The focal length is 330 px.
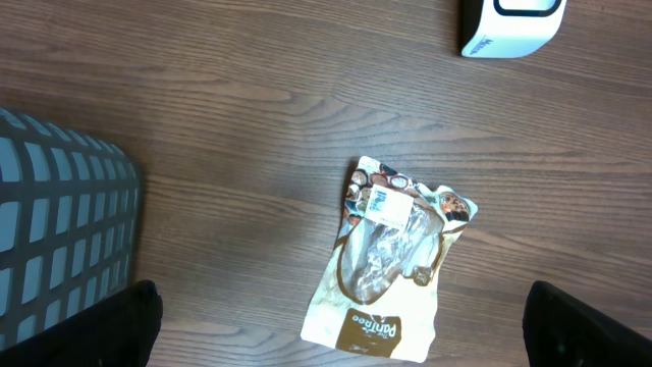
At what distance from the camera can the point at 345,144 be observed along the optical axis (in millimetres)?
393

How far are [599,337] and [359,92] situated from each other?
35.6 cm

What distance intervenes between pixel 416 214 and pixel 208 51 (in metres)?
0.30

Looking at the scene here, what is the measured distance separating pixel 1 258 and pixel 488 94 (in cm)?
46.0

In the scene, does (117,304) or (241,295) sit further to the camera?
(241,295)

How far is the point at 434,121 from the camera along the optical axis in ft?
1.31

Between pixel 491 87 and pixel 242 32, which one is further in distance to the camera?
pixel 491 87

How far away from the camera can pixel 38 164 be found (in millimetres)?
191

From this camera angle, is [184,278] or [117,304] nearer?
[117,304]

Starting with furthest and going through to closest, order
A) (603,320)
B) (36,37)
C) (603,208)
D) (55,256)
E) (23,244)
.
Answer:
(603,208)
(36,37)
(55,256)
(23,244)
(603,320)

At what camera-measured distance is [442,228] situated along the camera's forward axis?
1.277 ft

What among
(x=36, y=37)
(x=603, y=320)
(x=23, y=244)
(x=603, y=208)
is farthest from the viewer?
(x=603, y=208)

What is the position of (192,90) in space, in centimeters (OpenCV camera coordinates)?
(-15.6, -10.8, 37.7)

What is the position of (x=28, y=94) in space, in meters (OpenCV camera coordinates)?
(-0.334, -0.100, 0.364)

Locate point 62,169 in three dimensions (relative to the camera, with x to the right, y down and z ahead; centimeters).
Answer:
(-17.3, -1.0, 21.3)

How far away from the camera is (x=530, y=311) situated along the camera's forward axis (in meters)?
0.09

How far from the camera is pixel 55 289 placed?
22.2 centimetres

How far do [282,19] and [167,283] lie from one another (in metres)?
0.34

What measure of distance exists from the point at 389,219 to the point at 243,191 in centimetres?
17.0

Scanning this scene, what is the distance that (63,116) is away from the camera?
0.37 metres

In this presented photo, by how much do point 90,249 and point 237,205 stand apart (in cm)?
15.5

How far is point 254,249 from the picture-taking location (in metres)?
0.39

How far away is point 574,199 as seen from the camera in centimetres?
42.0
